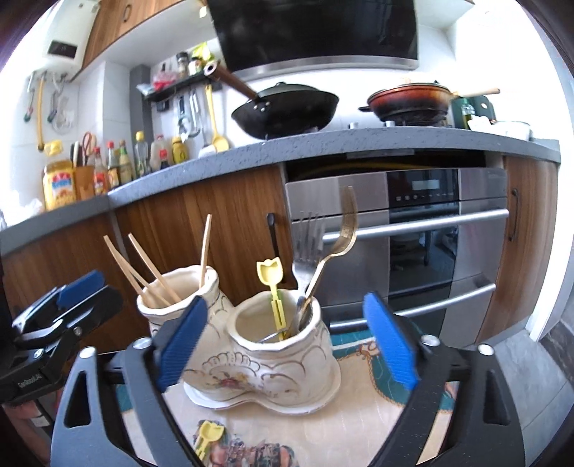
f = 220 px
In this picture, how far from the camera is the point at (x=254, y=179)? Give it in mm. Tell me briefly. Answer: I'd estimate 415 mm.
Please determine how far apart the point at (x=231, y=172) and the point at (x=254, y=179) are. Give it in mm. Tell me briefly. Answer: About 47 mm, straight-line.
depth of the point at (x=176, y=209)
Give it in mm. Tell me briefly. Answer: Close to 446 mm.
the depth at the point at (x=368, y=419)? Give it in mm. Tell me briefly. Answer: 152 mm, roughly.
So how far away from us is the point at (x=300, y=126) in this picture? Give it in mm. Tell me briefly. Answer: Somewhere near 601 mm.
